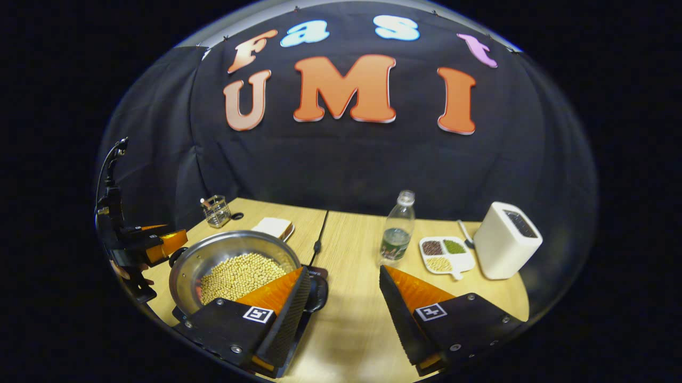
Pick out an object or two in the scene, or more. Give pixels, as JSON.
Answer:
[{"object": "dark induction cooktop", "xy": [318, 273]}, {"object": "water bottle", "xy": [398, 227]}, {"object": "steel pot", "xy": [212, 255]}, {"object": "white toaster", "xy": [506, 240]}, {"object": "light wood-grain bench", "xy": [367, 229]}]

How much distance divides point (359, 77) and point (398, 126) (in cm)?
23.9

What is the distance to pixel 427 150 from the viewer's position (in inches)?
21.03

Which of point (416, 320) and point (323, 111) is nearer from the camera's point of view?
point (416, 320)

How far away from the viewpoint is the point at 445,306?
63 millimetres

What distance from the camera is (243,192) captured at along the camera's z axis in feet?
2.848

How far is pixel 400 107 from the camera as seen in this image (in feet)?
1.549

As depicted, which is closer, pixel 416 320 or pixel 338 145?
pixel 416 320

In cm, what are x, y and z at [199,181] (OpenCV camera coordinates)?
(-77.2, -17.1, 74.4)

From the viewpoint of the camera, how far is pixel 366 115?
516 millimetres

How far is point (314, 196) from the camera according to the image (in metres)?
0.767

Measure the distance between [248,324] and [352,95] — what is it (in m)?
0.656

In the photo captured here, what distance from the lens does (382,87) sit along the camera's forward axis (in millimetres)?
441

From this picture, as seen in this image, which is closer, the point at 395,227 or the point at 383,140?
the point at 395,227

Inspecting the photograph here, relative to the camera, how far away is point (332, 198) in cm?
74.7

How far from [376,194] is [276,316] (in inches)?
25.85

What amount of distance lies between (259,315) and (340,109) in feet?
2.106

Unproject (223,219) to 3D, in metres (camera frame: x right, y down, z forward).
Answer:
(-0.444, 0.052, 0.582)
